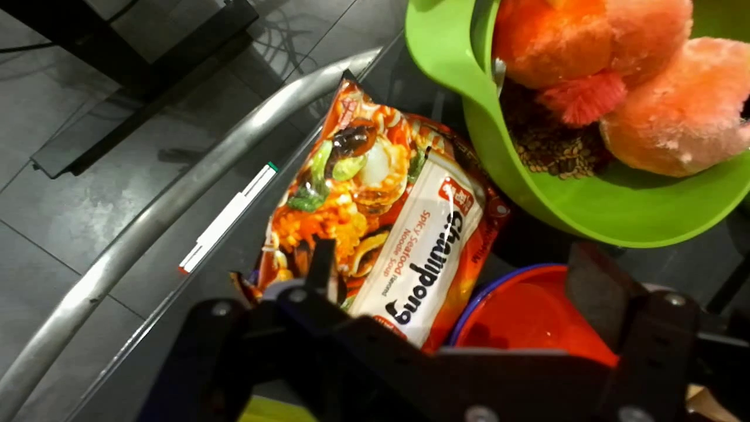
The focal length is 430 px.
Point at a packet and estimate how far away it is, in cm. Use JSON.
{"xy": [391, 194], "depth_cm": 24.4}
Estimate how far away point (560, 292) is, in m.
0.29
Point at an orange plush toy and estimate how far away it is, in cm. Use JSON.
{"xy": [582, 48], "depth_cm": 21.0}
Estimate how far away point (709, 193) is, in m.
0.25
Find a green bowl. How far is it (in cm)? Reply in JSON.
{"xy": [634, 208], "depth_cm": 27.4}
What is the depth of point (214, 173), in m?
0.35
